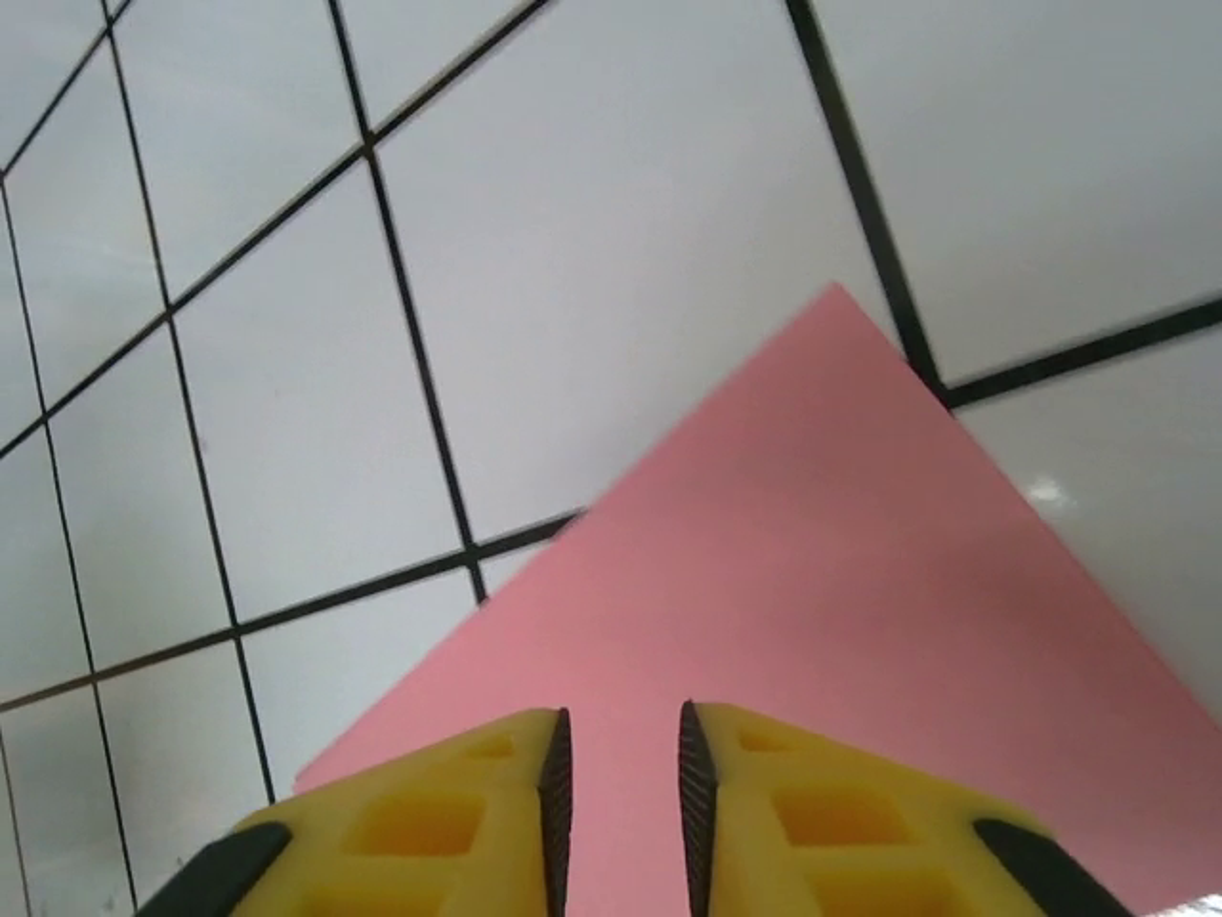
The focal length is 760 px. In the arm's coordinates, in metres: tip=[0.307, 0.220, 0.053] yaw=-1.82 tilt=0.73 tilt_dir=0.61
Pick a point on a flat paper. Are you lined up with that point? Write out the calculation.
Flat paper: pixel (820, 554)
Where the gripper would land if it went straight down: (768, 663)
Offset right in the picture ~ 0.009 m
Offset up in the picture ~ 0.020 m
Picture right, in the arm's axes = (cos(yaw), sin(yaw)) = (cos(-1.82), sin(-1.82)) = (-0.247, -0.969)
Picture up, in the arm's axes = (-sin(yaw), cos(yaw)) = (0.969, -0.247)
Move = offset right * picture right + offset up * picture up = 0.009 * (-0.247, -0.969) + 0.020 * (0.969, -0.247) = (0.017, -0.014) m
New position = tip + move = (0.307, 0.220) + (0.017, -0.014) = (0.324, 0.206) m
Length of the move = sqrt(0.017**2 + (-0.014)**2) = 0.022 m
Lined up (within 0.02 m)? 0.022 >= 0.02, so no
